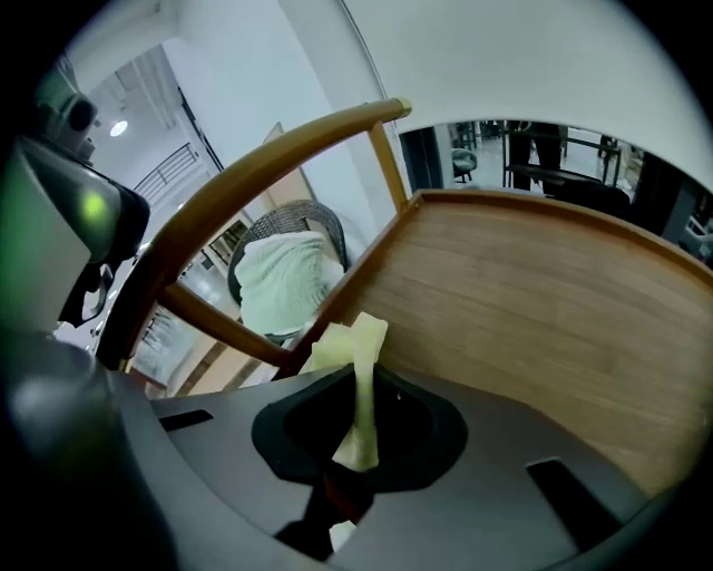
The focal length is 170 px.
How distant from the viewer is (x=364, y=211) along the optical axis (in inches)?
21.97

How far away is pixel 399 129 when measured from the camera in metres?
0.441

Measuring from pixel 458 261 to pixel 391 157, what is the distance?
0.456 ft

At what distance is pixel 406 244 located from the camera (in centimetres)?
17.5

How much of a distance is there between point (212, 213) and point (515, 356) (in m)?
0.197

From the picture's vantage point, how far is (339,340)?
0.131 metres

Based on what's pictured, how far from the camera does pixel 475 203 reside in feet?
0.549

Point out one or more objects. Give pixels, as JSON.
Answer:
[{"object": "cloth", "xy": [360, 358]}]

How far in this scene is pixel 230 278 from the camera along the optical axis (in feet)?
1.930

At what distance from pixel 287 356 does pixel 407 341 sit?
9.8cm

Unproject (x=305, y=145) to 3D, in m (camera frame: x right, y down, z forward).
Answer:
(-0.042, -0.099, 0.097)

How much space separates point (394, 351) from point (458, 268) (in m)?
0.087

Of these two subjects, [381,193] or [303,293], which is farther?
[381,193]

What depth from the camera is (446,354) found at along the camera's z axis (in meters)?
0.099

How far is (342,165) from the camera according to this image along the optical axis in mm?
463

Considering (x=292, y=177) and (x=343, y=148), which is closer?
(x=343, y=148)

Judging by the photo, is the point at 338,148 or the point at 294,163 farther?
the point at 338,148

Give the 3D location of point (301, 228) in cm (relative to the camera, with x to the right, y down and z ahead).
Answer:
(-28.6, -25.5, 72.0)
